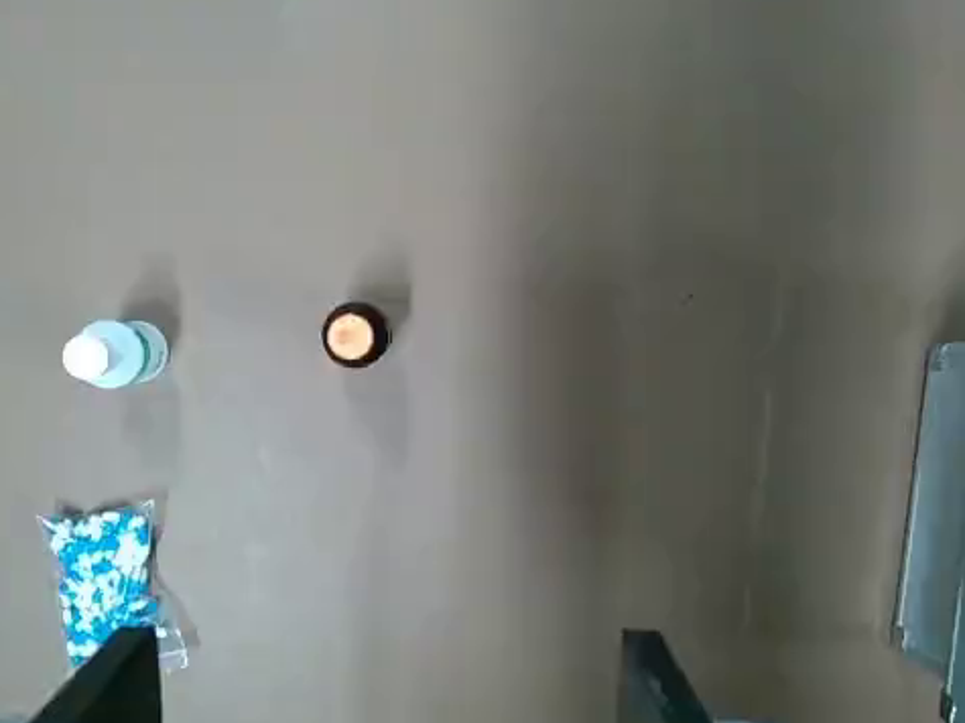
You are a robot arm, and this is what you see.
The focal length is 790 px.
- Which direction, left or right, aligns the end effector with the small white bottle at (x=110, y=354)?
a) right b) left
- b
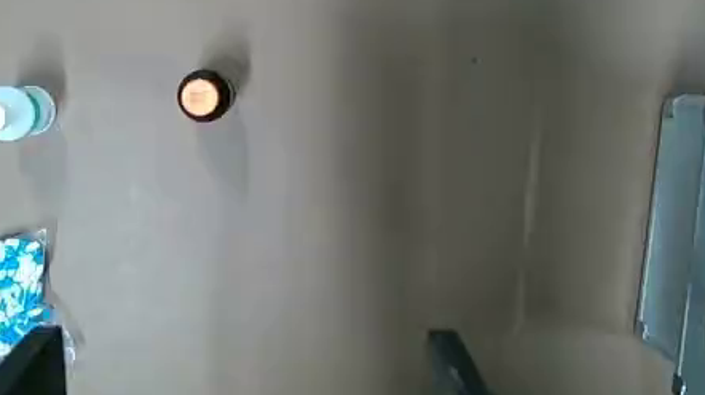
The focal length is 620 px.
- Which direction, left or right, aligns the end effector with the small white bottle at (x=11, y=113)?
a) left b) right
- a
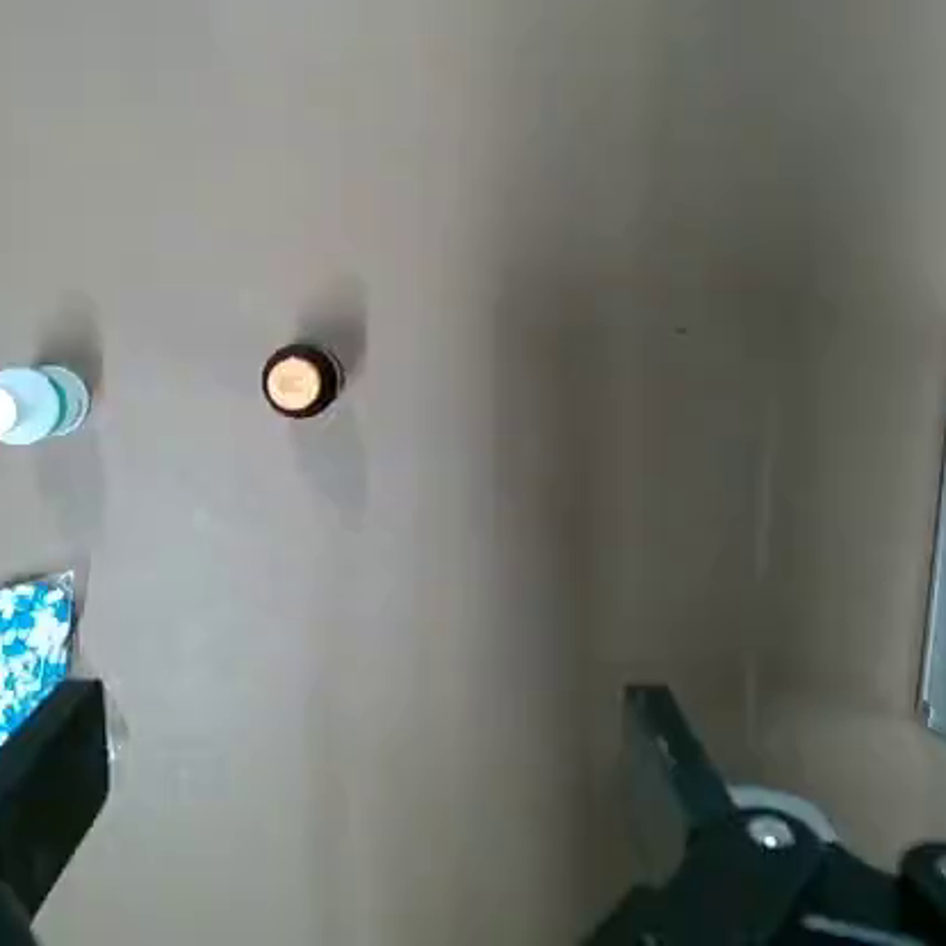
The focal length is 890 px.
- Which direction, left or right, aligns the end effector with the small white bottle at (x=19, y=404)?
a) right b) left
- b
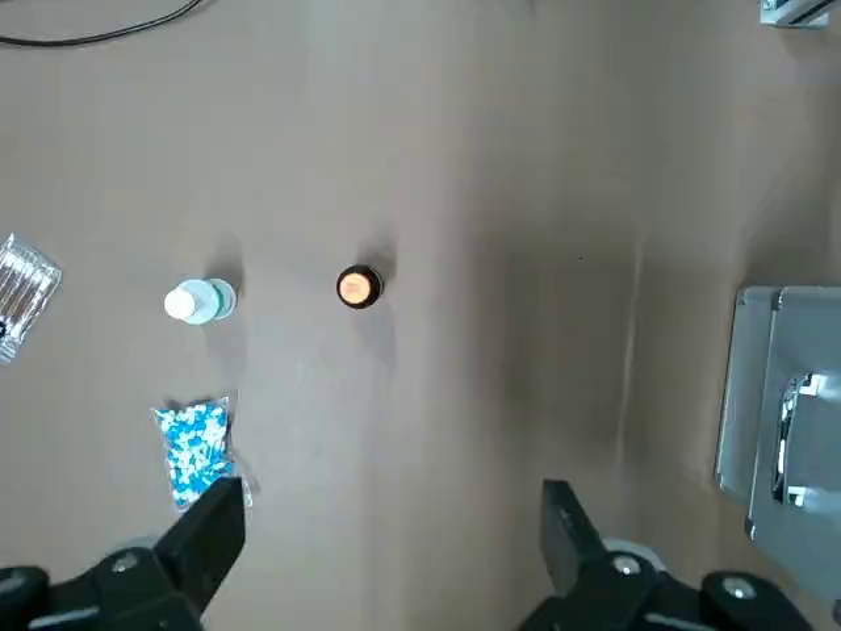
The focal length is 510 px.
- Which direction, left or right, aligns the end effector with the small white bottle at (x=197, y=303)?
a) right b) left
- b
